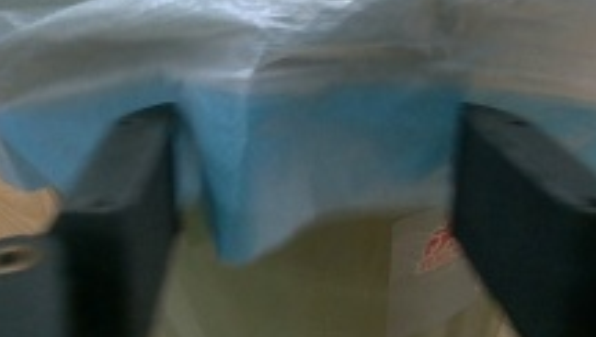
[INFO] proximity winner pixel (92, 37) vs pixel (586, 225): pixel (586, 225)
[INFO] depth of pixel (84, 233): 7.0 cm
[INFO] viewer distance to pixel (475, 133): 9.5 cm
